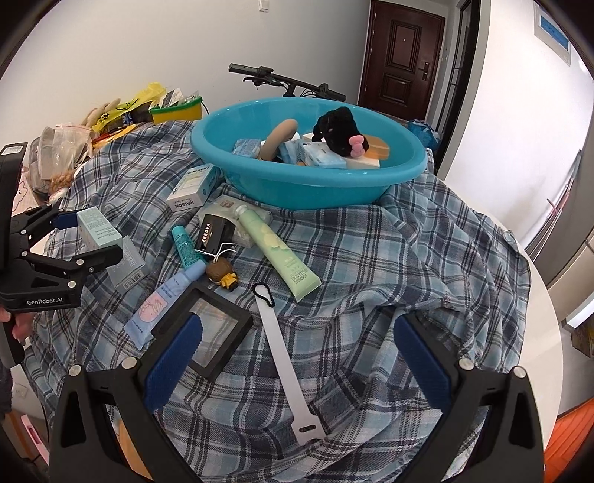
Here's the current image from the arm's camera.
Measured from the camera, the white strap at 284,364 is one hundred sixty-seven millimetres away.
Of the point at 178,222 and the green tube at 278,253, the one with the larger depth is the point at 178,222.
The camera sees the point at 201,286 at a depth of two hundred four millimetres.
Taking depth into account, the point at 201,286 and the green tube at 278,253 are eighty-four millimetres apart.
